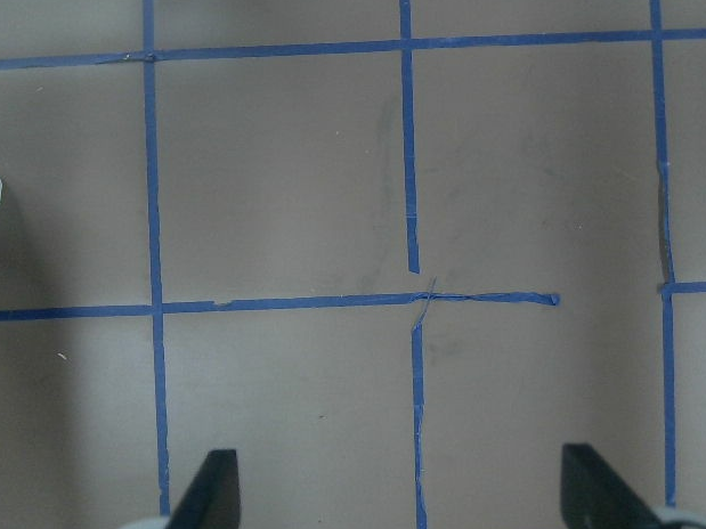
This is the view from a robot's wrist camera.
Give me the range from the camera to point (3, 154). [centimeters] Round it. Answer in JSON.
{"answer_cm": 50}

Is point (39, 304) out past 100 centimetres from the camera? Answer in JSON.
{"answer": false}

How much distance separates the camera from point (105, 446)? [centimeters] Round it. Answer in JSON.
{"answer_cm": 51}

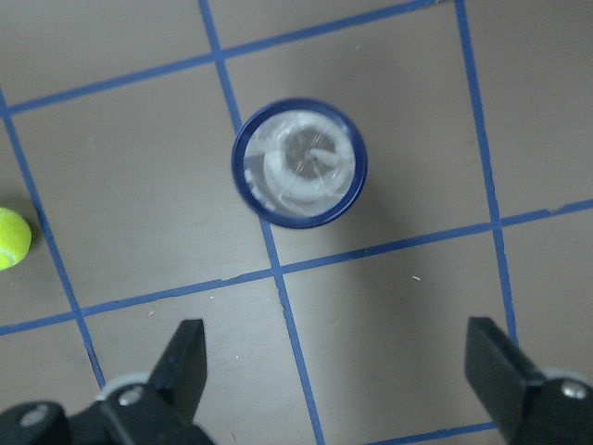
Give me the range from the camera to point (403, 190). [centimeters] Round it. Answer in JSON.
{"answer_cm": 46}

Is point (14, 241) out past 90 centimetres from the camera? Answer in JSON.
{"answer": false}

How much distance separates the camera from point (313, 335)? [centimeters] Round it. Answer in JSON.
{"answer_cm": 49}

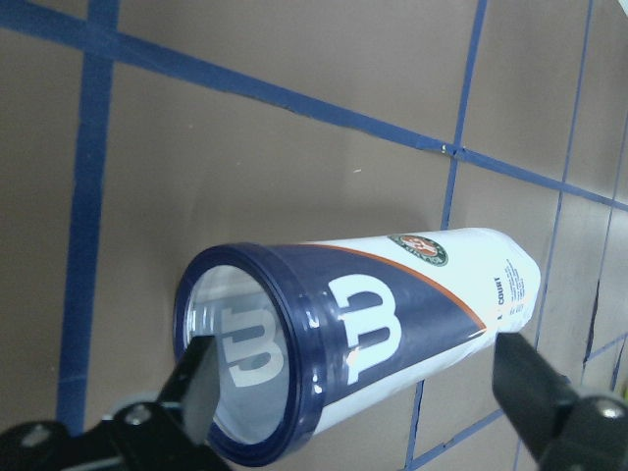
Give me the range from the camera to point (554, 84). [centimeters] Round it. Answer in JSON.
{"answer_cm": 44}

Is point (591, 102) out past 100 centimetres from the camera? Answer in JSON.
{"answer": false}

How much distance separates the camera from point (417, 273)? [centimeters] Round it. Answer in JSON.
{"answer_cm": 19}

